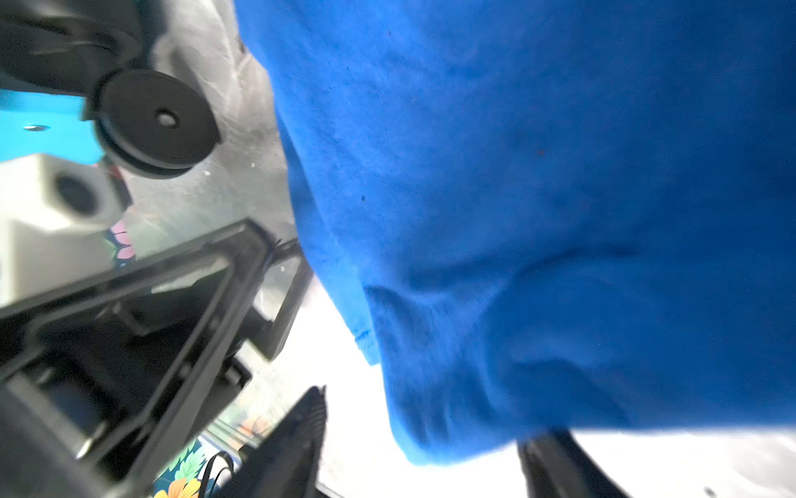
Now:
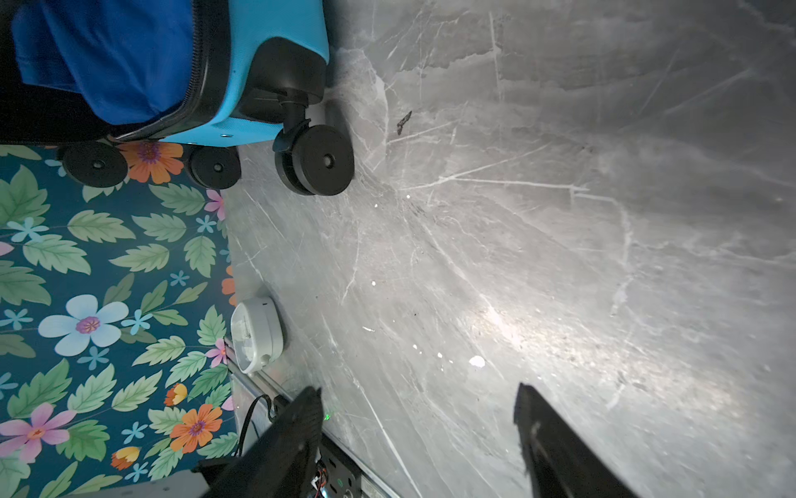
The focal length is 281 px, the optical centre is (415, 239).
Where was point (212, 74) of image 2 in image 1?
out of view
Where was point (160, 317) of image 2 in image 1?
hidden
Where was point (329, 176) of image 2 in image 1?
[176, 140]
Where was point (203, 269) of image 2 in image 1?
hidden
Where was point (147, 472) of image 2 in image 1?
out of view
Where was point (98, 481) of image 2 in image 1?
out of view
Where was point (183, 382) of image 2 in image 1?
hidden
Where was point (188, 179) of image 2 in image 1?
hidden
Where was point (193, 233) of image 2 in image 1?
hidden
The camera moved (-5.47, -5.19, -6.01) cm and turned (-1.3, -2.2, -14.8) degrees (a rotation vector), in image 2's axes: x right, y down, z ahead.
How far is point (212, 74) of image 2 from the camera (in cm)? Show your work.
Match in image 1: out of view, so can't triangulate
Depth by eye ~ 17.0 cm
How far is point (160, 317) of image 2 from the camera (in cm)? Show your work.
Match in image 1: hidden, so can't triangulate
Depth by eye ~ 50.4 cm
